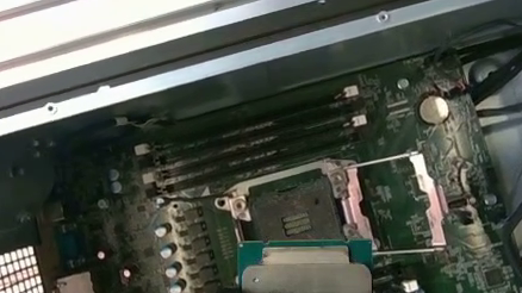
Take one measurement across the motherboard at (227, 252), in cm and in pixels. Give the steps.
Real span ~ 30.2 cm
Edges: (58, 287), (501, 198)
Apparent span = sqrt((501 - 58)**2 + (287 - 198)**2) = 452 px
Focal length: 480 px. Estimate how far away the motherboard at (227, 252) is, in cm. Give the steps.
Distance from the camera = focal length * real span / apparent span = 480 * 30.2 / 452 = 32.1 cm
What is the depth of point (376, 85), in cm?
33.7
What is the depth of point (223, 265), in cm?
32.8
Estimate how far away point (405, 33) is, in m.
0.252
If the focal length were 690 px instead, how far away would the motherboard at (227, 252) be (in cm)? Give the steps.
Distance from the camera = focal length * real span / apparent span = 690 * 30.2 / 452 = 46.1 cm
